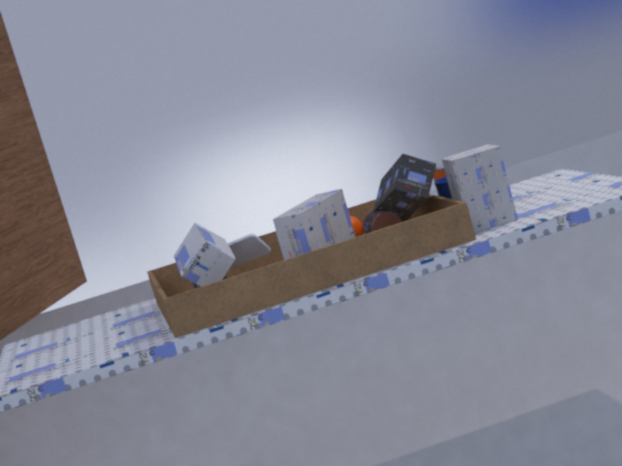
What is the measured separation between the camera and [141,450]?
371.6cm

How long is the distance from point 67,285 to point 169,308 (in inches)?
202.68

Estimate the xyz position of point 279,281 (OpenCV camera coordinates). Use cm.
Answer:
(-5.8, 9.0, 225.0)

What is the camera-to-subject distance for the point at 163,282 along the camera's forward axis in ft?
8.527

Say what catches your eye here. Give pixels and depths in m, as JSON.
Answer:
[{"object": "box", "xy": [405, 186], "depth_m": 2.374}]

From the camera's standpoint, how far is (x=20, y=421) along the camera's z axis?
4.503 m

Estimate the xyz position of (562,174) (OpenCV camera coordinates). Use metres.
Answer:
(0.572, -0.134, 2.768)

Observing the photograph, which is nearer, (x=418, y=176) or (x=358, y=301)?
(x=418, y=176)

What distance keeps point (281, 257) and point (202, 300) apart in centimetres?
44.9

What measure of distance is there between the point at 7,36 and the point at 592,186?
17.736ft

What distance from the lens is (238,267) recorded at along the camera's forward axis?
8.626 ft

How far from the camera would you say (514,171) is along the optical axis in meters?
6.991

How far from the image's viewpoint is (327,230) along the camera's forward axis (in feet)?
7.768

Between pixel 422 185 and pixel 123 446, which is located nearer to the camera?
pixel 422 185

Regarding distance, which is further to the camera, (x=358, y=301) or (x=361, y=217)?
(x=358, y=301)

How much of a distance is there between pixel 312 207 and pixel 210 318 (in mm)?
295

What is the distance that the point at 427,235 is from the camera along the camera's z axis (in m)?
2.300

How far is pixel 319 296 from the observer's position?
2.253 m
